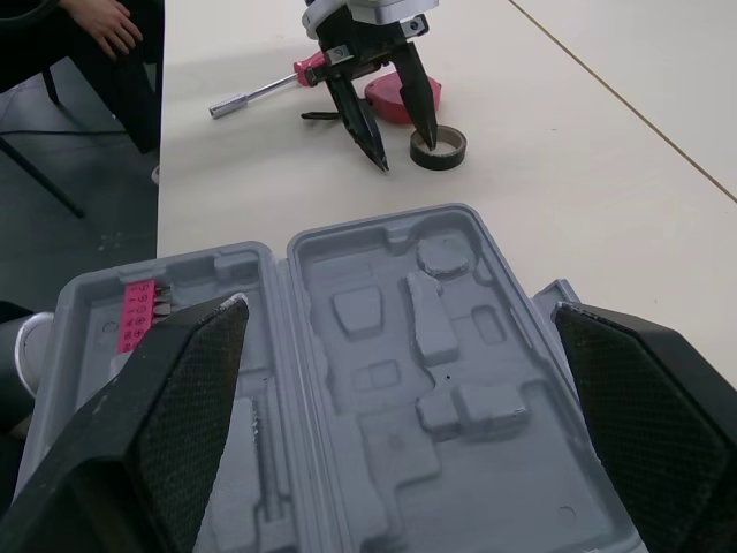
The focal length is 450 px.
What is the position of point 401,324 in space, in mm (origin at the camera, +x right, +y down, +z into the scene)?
(18, 26, 248)

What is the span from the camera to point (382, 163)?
32.8 cm

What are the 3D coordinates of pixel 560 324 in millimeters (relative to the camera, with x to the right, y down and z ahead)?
(42, 10, 99)

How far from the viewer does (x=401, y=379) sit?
0.752 feet

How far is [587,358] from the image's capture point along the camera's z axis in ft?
0.290

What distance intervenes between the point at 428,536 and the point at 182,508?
0.500 ft

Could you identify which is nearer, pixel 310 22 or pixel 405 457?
pixel 405 457

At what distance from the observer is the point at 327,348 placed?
0.788 ft

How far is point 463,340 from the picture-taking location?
23.9 centimetres

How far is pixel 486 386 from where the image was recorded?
0.715ft

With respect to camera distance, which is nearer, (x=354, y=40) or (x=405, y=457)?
(x=405, y=457)

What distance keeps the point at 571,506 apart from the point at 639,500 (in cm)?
14.1

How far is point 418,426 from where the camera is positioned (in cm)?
21.4

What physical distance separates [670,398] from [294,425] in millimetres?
168

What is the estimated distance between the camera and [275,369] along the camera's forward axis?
0.220m

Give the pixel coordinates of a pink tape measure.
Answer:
(392,97)

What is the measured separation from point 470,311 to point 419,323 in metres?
0.031

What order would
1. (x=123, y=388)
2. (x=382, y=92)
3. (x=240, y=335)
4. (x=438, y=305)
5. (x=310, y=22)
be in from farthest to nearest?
1. (x=382, y=92)
2. (x=310, y=22)
3. (x=438, y=305)
4. (x=240, y=335)
5. (x=123, y=388)
